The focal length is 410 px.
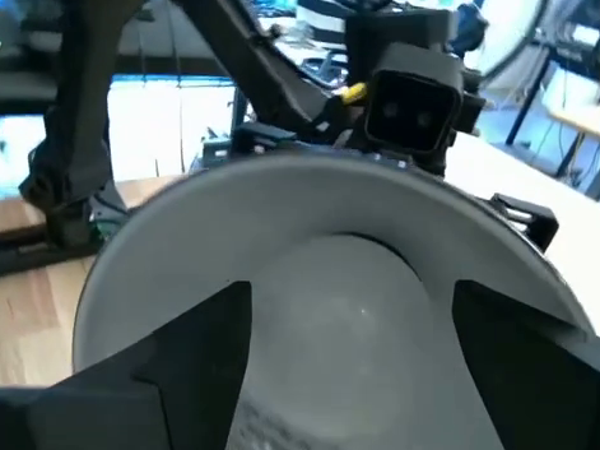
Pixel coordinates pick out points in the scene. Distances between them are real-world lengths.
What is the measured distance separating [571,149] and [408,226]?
11.475 ft

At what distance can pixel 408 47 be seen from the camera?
22.8cm

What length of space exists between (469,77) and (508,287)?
6.81 inches

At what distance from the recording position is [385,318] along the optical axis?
0.431 ft

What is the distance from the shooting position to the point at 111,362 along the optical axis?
6.6 cm

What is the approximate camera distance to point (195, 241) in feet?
0.362

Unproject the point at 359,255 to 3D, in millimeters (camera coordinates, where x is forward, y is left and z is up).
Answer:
(126, -19, -9)

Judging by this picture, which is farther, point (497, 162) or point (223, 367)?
point (497, 162)

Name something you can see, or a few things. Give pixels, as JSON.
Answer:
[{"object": "white lightbulb", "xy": [336, 302]}]

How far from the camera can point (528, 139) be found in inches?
133.62

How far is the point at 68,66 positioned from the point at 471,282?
1.445ft

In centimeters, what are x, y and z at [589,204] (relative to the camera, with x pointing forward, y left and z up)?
(112.8, -82.1, 5.8)

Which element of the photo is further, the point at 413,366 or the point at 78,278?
the point at 78,278

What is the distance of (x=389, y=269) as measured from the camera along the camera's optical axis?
12.6 cm

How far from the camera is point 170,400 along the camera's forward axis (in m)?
0.061

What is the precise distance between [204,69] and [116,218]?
43.1cm

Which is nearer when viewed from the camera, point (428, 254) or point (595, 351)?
point (595, 351)

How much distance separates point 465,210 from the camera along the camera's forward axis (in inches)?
3.33
